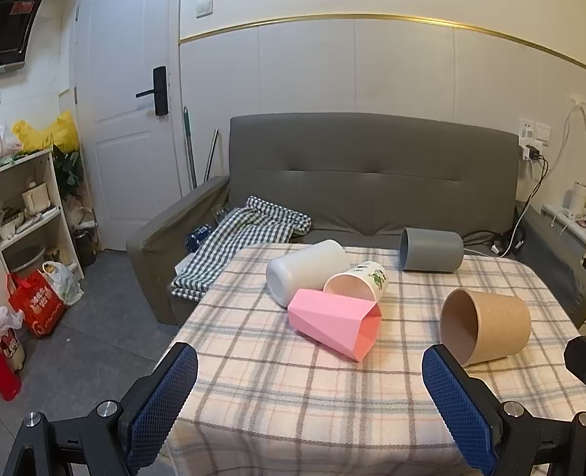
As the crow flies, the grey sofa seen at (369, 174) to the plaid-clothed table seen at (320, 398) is 36.6 inches.
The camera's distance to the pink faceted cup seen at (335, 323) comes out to 12.0 inches.
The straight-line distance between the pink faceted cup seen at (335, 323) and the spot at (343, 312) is 0.6 inches.
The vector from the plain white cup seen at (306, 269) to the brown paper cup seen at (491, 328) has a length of 9.4 inches.
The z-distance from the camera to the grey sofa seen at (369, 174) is 42.1 inches.
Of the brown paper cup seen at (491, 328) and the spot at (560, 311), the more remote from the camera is the spot at (560, 311).
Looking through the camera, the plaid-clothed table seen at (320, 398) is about 10.5 inches away.
